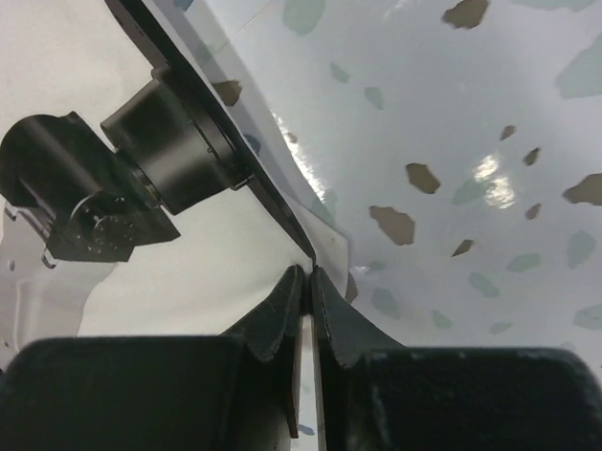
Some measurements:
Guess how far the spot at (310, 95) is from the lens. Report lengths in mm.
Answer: 132 mm
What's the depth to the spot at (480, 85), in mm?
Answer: 117 mm
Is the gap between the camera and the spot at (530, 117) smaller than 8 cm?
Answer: no
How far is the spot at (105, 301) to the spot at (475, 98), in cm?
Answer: 16.8 cm
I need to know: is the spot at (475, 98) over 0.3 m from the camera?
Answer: no
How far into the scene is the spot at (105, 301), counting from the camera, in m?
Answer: 0.167 m
